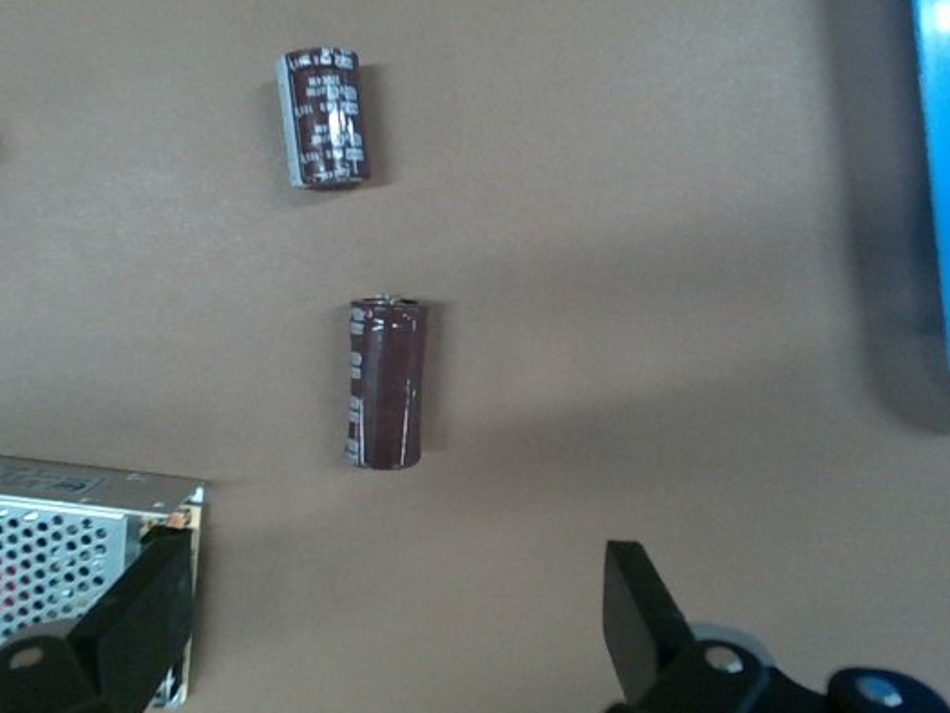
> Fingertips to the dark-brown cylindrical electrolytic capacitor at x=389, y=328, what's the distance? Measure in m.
The fingertips are 0.11 meters from the dark-brown cylindrical electrolytic capacitor at x=389, y=328.
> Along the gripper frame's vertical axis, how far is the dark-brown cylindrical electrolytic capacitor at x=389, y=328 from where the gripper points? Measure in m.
The up/down move of the end effector in its own frame that lines it up with the dark-brown cylindrical electrolytic capacitor at x=389, y=328 is 0.05 meters up.
